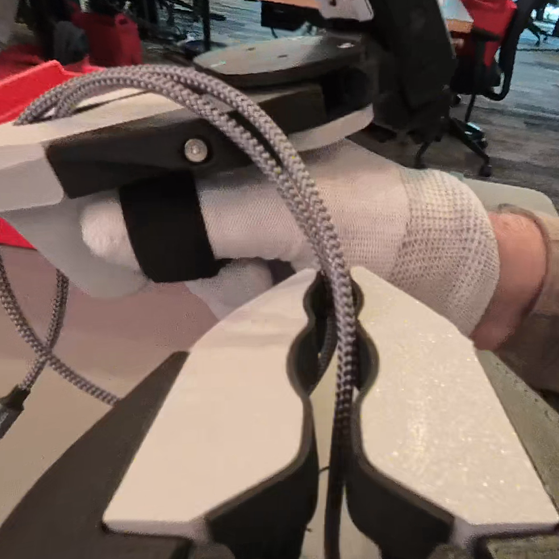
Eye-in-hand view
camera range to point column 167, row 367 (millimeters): 92
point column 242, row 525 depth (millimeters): 64
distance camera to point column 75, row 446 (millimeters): 77
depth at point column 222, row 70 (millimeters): 144
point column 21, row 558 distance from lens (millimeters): 61
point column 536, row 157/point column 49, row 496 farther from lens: point column 536, row 157
